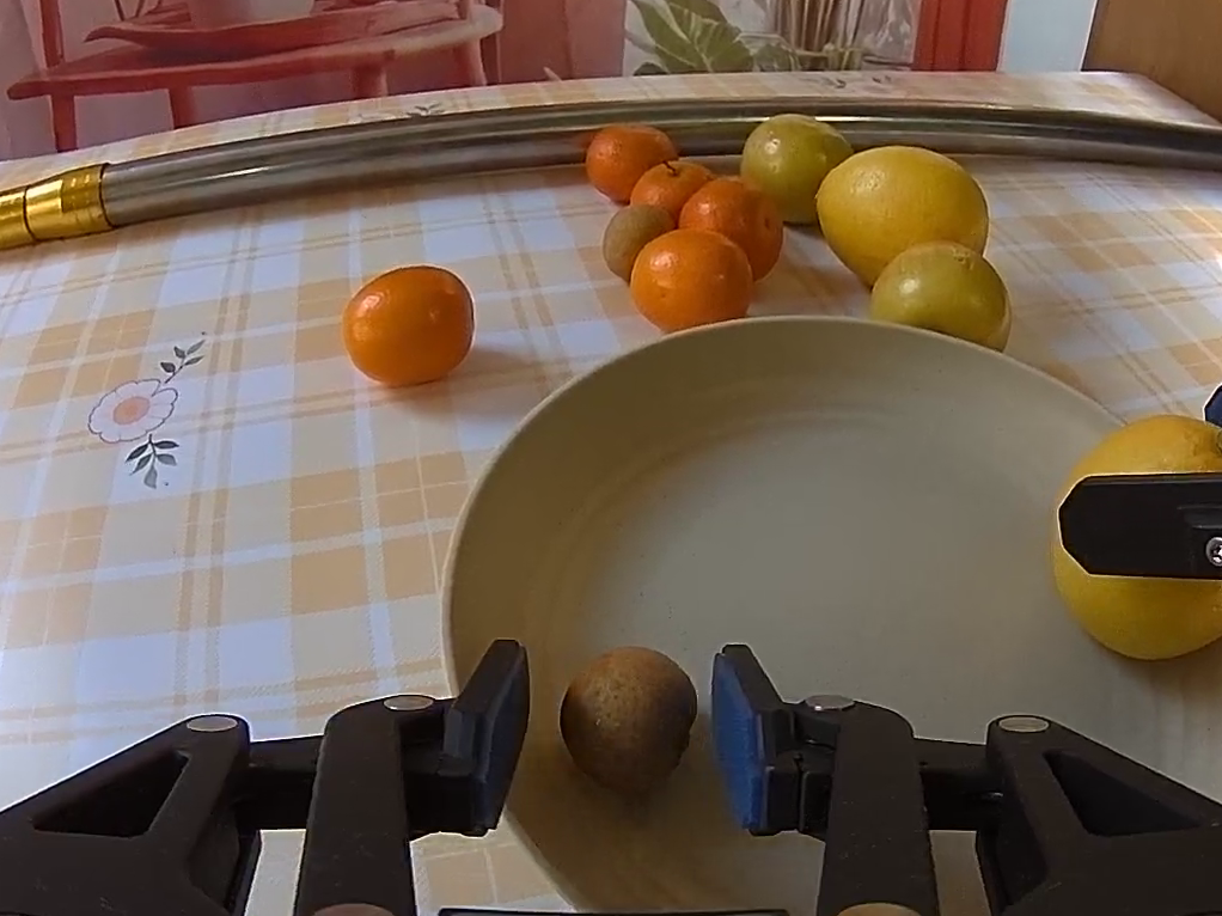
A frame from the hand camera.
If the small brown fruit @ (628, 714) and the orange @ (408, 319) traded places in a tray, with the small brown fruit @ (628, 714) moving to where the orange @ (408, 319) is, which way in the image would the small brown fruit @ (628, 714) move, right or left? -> left
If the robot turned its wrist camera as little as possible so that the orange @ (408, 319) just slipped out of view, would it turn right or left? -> right
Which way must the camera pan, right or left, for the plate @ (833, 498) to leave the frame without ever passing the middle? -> left
